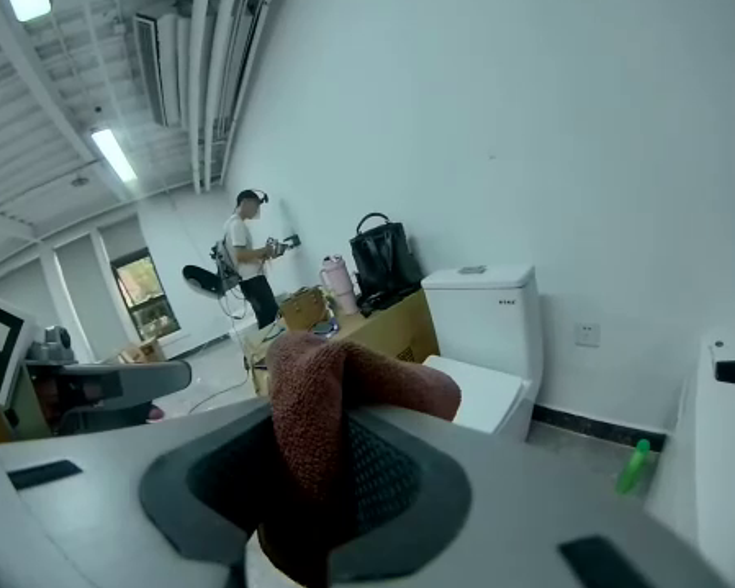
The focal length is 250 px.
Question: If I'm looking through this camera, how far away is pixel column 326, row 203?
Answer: 5.0 feet.

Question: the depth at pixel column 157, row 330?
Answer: 9.8 feet.

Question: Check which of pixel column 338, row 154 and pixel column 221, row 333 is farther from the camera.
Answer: Pixel column 221, row 333.

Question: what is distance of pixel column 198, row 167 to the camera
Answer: 8.2 feet.

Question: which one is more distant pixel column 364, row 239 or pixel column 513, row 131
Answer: Pixel column 364, row 239.

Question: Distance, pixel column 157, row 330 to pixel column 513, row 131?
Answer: 14.8 feet.

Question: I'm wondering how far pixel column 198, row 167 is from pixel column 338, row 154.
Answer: 8.4 feet.

